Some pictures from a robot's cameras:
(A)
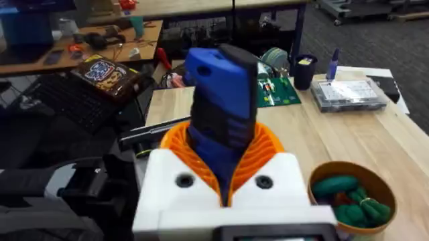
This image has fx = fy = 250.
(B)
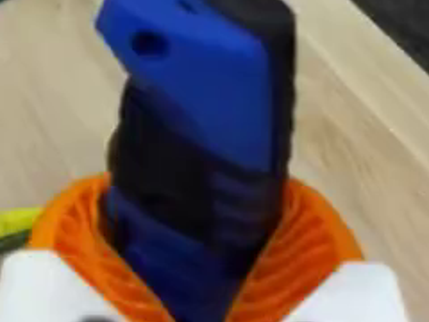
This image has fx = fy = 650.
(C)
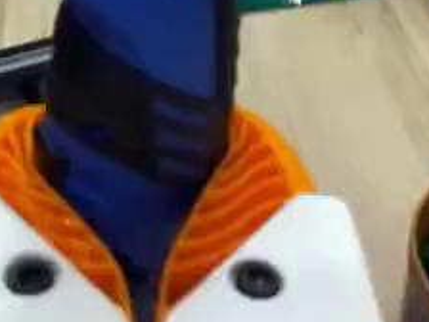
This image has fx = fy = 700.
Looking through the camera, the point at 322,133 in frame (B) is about 0.739 m away.
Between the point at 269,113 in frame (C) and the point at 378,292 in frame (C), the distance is 0.192 m.
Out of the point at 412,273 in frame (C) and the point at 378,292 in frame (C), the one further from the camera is the point at 378,292 in frame (C).
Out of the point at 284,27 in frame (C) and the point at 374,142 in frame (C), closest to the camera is the point at 374,142 in frame (C).
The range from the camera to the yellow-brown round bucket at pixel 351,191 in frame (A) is 0.458 m.
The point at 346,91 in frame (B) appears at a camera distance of 0.769 m.
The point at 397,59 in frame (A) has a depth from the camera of 2.750 m.
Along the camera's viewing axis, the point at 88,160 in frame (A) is 0.398 m out.
